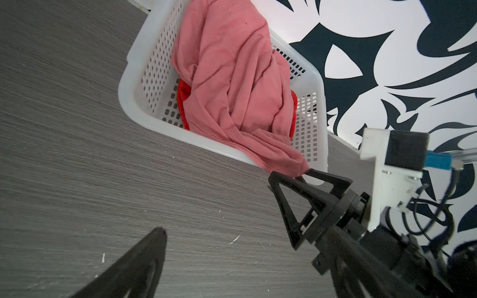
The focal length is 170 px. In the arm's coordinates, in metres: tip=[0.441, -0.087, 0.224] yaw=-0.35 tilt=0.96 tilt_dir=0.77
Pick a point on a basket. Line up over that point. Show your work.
Basket: pixel (124, 87)
Spot straight below the gripper: (171, 222)
Gap right in the image ≈ -0.084 m
Gap up in the image ≈ 0.127 m
Image right, in the arm's axes = (cos(yaw), sin(yaw)) = (cos(-0.35), sin(-0.35)) = (0.939, -0.343)
Image up, in the arm's axes = (-sin(yaw), cos(yaw)) = (0.343, 0.939)
Move = gap right * image right + gap up * image up = -0.084 * (0.939, -0.343) + 0.127 * (0.343, 0.939) = (-0.035, 0.148) m
Goal = tip + move = (0.441, -0.087) + (-0.035, 0.148) = (0.406, 0.061) m
Length of the move = sqrt((-0.035)^2 + 0.148^2) = 0.152 m
Already lined up (within 0.02 m)? 0.152 >= 0.02, so no
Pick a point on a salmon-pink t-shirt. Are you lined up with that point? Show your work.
Salmon-pink t-shirt: pixel (232, 90)
Spot straight below the gripper: (171, 222)
Gap right in the image ≈ 0.054 m
Gap up in the image ≈ 0.192 m
Image right, in the arm's axes = (cos(yaw), sin(yaw)) = (cos(-0.35), sin(-0.35)) = (0.939, -0.343)
Image up, in the arm's axes = (-sin(yaw), cos(yaw)) = (0.343, 0.939)
Move = gap right * image right + gap up * image up = 0.054 * (0.939, -0.343) + 0.192 * (0.343, 0.939) = (0.117, 0.162) m
Goal = tip + move = (0.441, -0.087) + (0.117, 0.162) = (0.558, 0.075) m
Length of the move = sqrt(0.117^2 + 0.162^2) = 0.200 m
Lined up (within 0.02 m)? 0.200 >= 0.02, so no
